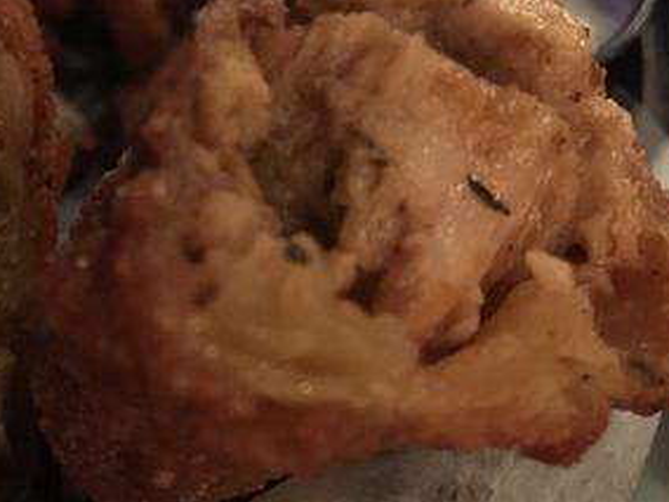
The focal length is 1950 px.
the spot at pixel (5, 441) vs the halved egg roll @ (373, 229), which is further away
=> the spot at pixel (5, 441)
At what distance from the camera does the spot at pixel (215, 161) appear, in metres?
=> 0.177 metres
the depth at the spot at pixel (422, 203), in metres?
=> 0.181 metres
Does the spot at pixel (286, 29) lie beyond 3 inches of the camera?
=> yes
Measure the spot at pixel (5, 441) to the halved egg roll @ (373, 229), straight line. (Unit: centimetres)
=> 6.9 centimetres
